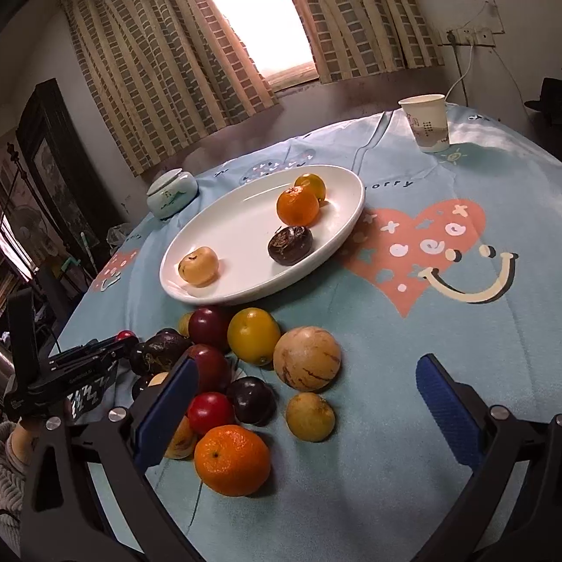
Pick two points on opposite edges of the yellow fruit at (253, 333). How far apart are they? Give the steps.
True size ≈ 3.7 cm
Edge pixels: (243, 360), (262, 310)
Size in the image = sqrt((262 - 243)^2 + (360 - 310)^2) = 53 px
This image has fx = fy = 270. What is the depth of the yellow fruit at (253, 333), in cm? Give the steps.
Distance from the camera = focal length * true size / size in the image = 270 * 3.7 / 53 = 18.8 cm
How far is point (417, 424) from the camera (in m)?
0.120
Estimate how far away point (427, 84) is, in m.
0.761
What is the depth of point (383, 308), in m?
0.184
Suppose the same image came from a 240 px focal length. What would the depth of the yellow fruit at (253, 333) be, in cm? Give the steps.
Distance from the camera = focal length * true size / size in the image = 240 * 3.7 / 53 = 16.8 cm
